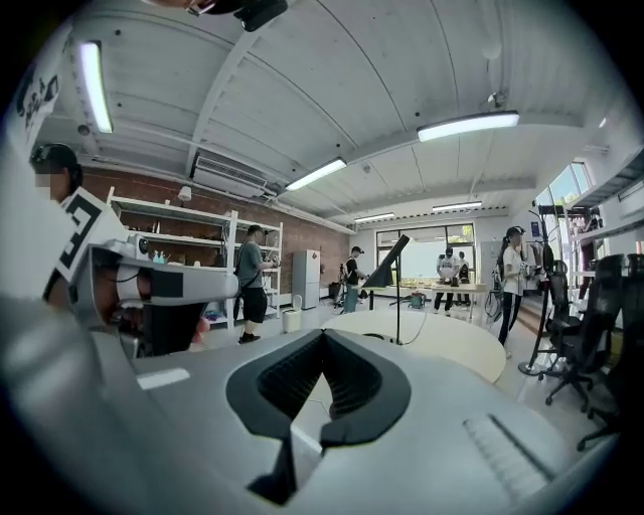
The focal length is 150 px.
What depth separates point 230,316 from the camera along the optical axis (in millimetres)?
2014

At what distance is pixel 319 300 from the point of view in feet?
13.449

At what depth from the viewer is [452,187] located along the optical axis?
2.352m

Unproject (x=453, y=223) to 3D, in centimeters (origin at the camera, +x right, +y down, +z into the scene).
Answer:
(369.4, -93.4, 353.7)

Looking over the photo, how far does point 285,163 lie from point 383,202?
234.4 centimetres

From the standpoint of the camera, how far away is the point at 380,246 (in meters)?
4.949

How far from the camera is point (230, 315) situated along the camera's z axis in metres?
2.015

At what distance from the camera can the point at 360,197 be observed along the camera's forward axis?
339.3cm

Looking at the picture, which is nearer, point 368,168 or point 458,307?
point 368,168

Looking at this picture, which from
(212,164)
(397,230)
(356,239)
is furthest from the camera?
(356,239)

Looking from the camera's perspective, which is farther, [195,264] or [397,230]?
[397,230]

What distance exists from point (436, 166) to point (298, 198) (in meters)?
2.936

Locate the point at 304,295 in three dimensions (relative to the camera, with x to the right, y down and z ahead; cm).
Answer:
(-43.3, 84.9, 323.4)

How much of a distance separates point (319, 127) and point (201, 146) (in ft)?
5.144

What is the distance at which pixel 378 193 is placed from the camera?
3118 mm

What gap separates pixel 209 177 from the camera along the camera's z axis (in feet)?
6.313

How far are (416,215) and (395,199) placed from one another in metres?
1.505

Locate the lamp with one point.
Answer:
[389,267]
